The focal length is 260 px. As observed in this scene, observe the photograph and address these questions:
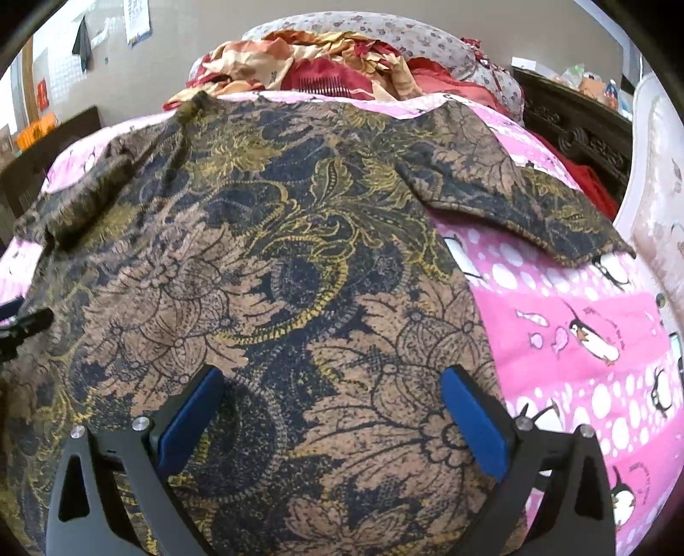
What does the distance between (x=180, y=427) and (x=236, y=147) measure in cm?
24.8

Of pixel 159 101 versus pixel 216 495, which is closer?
pixel 216 495

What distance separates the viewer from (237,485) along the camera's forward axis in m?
0.079

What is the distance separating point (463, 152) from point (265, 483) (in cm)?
26.6

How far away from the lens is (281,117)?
250 mm

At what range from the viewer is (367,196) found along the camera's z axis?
0.185 m

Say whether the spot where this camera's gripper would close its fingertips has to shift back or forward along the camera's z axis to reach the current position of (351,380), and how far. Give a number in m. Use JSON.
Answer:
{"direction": "back", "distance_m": 0.021}

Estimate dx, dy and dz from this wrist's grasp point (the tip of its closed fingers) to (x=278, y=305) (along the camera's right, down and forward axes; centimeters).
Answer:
(-3.0, -2.9, 1.0)

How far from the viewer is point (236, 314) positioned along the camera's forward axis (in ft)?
0.448

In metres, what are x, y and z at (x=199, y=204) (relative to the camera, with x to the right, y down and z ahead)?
(-0.107, -0.070, 0.185)

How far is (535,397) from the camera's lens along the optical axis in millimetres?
94

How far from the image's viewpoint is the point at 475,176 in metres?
0.172

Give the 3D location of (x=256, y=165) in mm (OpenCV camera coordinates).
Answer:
(-66, -112, 207)

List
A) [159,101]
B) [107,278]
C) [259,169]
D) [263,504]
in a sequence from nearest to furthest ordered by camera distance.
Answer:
1. [263,504]
2. [107,278]
3. [259,169]
4. [159,101]

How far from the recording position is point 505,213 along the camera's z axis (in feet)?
0.482

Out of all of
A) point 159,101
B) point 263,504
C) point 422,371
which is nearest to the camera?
point 263,504

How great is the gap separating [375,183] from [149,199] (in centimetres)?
21.3

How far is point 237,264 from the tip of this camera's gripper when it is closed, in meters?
0.085

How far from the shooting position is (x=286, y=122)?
0.240 metres

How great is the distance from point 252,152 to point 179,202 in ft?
0.274

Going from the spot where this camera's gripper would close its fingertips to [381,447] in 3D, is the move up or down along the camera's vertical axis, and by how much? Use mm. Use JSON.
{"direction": "down", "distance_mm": 24}

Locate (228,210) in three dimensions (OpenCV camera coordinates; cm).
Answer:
(-7.6, -6.0, 17.8)

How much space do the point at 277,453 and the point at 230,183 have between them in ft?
0.642

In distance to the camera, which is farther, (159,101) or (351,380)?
(159,101)

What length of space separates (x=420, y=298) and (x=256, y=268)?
0.318 ft

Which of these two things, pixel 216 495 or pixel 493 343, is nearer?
pixel 216 495

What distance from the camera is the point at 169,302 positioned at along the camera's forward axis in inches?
5.30
